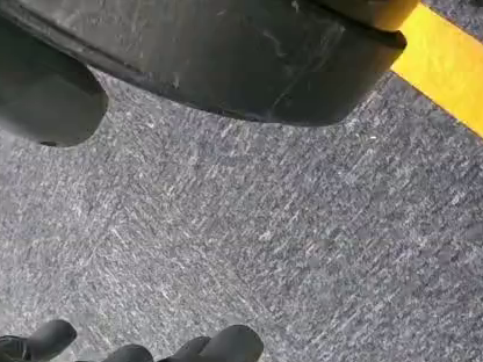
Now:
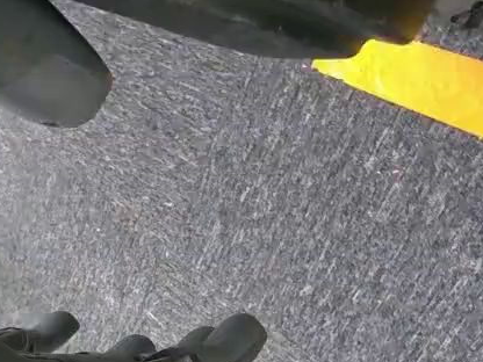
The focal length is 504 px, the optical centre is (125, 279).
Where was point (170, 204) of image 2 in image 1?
[152, 126]
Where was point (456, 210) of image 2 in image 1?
[418, 187]
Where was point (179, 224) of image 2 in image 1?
[157, 148]
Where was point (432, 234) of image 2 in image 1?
[391, 206]
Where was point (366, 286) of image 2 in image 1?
[321, 241]
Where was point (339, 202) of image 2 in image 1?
[314, 157]
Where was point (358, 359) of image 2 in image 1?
[298, 307]
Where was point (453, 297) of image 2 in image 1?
[394, 267]
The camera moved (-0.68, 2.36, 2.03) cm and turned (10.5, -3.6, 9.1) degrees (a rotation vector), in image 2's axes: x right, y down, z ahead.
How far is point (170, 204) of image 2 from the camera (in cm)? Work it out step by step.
In image 1: (152, 126)
Lens distortion: small
Without the rotation = (152, 126) rotated by (-10.5, 3.6, -9.1) degrees = (166, 217)
Disparity in y = 217 - 204 = 13 px
Pixels from centre = 217 - 279 = -62 px
Depth = (focal length * move down - pixels from centre * move ahead) / disparity = (504 * 2.36 - (-62) * 2.03) / 13 = (1189.44 - (-125.86)) / 13 = 1315.3 / 13 = 101.2 cm
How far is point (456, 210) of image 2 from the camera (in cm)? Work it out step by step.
In image 1: (418, 187)
Lens distortion: too large to triangulate
Depth by eye ~ 66.8 cm
